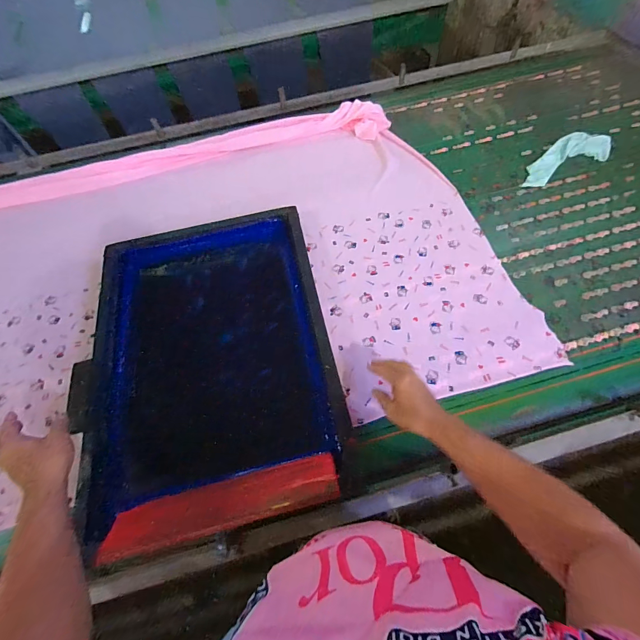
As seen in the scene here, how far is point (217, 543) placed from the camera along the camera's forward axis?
0.55 m

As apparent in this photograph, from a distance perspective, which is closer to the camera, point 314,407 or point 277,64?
point 314,407

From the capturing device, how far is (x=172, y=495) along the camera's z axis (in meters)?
0.61

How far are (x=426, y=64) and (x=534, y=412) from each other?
1737 millimetres

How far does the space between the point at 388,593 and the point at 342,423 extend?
0.32 m

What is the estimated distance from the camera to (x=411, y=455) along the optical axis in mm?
631

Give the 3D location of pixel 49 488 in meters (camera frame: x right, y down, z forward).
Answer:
(-0.379, 0.237, 0.455)

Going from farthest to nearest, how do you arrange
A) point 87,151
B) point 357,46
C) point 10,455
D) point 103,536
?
point 357,46 > point 87,151 > point 103,536 > point 10,455

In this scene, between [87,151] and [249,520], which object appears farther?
[87,151]

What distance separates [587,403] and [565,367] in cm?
8.0

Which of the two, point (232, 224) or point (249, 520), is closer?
point (249, 520)

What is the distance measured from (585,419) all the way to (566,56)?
4.675 ft

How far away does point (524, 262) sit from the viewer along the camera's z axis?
82.2 cm

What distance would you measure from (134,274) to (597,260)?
3.855 ft

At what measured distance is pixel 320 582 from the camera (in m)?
0.39

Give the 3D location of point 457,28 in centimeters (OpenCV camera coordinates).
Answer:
(89.8, -190.7, 212.7)

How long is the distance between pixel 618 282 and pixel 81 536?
124.1cm

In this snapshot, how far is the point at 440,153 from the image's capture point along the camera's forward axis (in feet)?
3.33

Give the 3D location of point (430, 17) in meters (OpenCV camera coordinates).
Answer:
(0.505, -1.390, 1.490)

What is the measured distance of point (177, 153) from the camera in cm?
110.6

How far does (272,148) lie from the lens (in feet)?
3.66

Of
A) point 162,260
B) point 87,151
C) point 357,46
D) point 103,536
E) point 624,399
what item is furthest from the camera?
point 357,46

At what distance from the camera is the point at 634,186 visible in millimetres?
919
